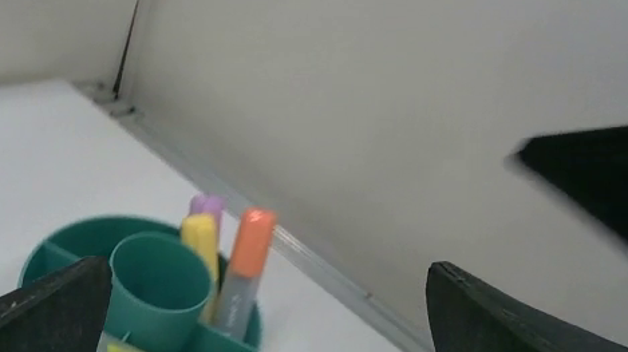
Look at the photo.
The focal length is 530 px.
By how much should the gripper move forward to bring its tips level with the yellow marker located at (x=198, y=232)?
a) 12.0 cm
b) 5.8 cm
a
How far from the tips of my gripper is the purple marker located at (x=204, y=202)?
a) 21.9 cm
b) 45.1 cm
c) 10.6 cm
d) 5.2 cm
a
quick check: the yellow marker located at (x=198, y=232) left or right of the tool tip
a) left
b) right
a
